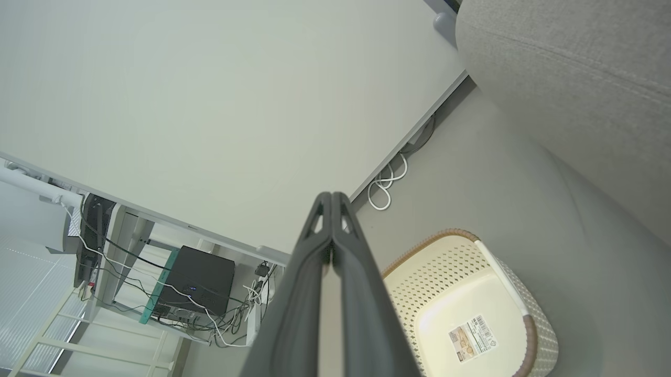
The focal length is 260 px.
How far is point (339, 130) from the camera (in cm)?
74.7
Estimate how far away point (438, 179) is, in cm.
70.3
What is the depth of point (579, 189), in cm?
42.0
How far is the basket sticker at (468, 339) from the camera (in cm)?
48.8
